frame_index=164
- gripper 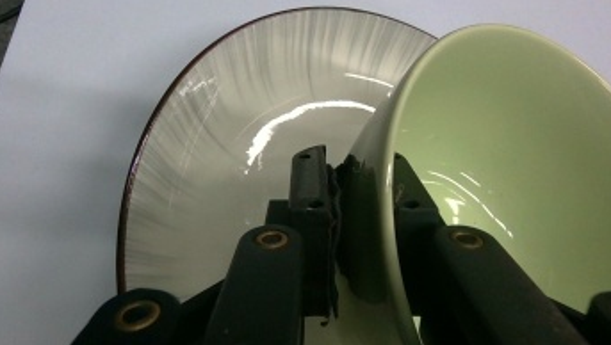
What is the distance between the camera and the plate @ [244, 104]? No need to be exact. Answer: 14 cm
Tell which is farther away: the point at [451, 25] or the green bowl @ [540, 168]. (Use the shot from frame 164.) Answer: the point at [451, 25]
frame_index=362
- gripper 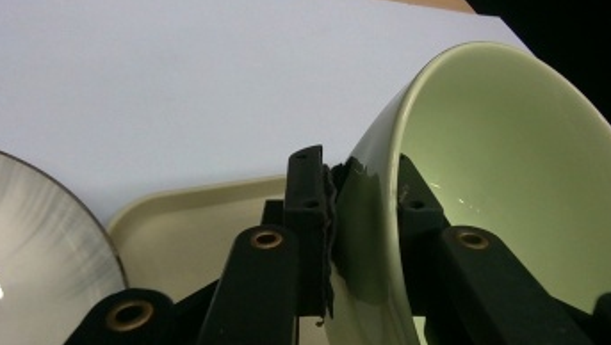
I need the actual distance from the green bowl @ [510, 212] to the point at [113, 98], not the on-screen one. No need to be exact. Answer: 23 cm
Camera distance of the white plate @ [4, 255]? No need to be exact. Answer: 16 cm
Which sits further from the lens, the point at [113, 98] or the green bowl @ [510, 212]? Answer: the point at [113, 98]
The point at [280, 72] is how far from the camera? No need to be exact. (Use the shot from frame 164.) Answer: 15 cm
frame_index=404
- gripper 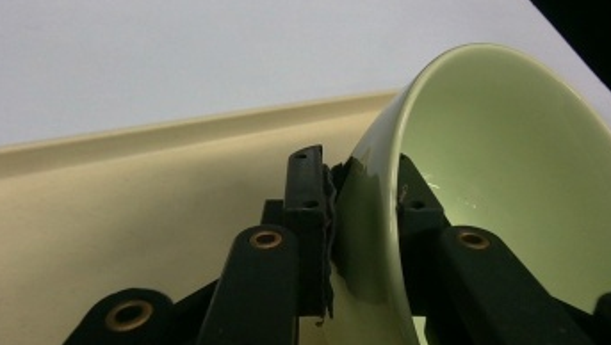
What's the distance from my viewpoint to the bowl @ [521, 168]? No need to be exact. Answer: 18 cm
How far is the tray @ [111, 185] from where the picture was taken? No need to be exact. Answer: 16 cm
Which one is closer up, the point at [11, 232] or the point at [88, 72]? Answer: the point at [11, 232]
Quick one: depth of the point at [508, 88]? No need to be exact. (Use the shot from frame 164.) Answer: 16 cm
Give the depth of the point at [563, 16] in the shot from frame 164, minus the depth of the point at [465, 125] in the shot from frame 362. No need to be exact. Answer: 13 cm
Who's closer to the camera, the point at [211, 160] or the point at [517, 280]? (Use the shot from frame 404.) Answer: the point at [517, 280]
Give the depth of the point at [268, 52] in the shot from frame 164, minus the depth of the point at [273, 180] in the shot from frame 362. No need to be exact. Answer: -10 cm
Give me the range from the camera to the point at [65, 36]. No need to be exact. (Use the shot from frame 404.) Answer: 20 cm
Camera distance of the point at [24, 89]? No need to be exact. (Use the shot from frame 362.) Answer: 22 cm
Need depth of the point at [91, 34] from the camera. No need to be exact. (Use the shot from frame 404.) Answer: 20 cm
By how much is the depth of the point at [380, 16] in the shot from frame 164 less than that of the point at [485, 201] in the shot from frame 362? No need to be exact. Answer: 3 cm
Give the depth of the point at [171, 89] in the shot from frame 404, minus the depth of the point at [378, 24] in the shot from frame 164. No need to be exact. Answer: 5 cm
